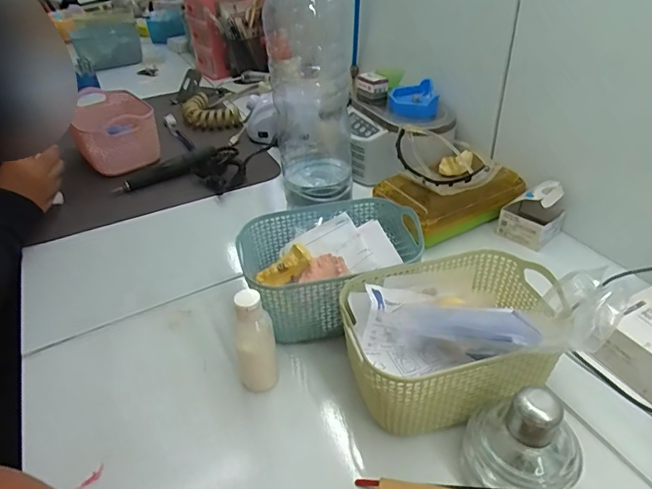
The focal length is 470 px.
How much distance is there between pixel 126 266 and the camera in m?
0.621

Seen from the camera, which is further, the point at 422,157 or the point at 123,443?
the point at 422,157

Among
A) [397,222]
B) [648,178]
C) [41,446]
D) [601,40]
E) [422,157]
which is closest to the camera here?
[41,446]

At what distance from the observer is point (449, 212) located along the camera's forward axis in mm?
552

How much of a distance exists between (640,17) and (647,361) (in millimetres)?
542

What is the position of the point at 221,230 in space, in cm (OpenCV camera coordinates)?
(-14.4, -1.9, 64.5)

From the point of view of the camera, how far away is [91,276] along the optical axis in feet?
1.996

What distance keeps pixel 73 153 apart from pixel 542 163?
0.782 meters

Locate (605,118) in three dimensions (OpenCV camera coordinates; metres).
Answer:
(0.445, -0.200, 0.746)

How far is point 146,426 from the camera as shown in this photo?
417 millimetres

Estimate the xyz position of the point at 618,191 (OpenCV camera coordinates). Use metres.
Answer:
(0.485, -0.088, 0.778)

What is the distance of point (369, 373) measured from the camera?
1.092 feet

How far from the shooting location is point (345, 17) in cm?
85.9

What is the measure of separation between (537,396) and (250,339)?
21.3 centimetres

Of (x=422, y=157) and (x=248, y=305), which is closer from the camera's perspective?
(x=248, y=305)

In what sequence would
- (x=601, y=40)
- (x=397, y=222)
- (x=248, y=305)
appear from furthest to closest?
1. (x=601, y=40)
2. (x=397, y=222)
3. (x=248, y=305)

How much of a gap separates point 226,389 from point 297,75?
371 mm

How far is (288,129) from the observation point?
2.276 ft

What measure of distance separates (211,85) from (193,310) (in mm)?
678

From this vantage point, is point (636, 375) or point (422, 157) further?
point (422, 157)

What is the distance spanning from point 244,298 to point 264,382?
0.088 meters

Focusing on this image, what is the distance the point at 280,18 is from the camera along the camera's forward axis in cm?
50.3

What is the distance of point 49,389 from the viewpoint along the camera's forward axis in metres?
0.442
